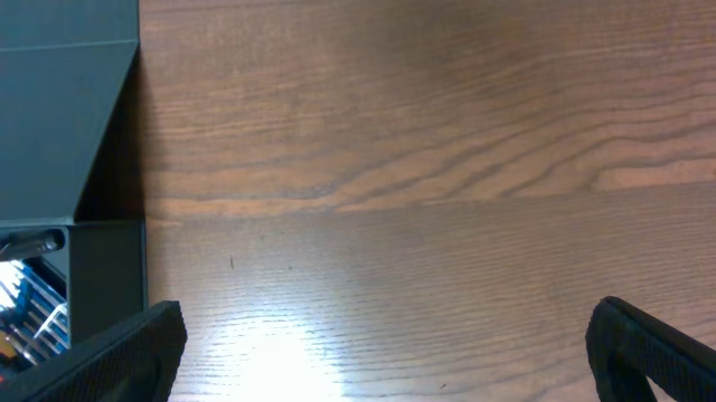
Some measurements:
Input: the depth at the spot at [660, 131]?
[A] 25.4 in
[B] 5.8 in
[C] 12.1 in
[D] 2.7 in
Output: [C]
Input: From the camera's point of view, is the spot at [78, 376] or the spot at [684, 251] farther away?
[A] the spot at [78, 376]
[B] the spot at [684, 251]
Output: [B]
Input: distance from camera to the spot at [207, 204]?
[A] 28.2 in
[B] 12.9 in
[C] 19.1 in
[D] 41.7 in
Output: [B]
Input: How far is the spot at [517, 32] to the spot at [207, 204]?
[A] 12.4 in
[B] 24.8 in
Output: [A]
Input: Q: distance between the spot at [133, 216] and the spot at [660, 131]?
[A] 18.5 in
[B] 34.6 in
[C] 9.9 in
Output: [A]
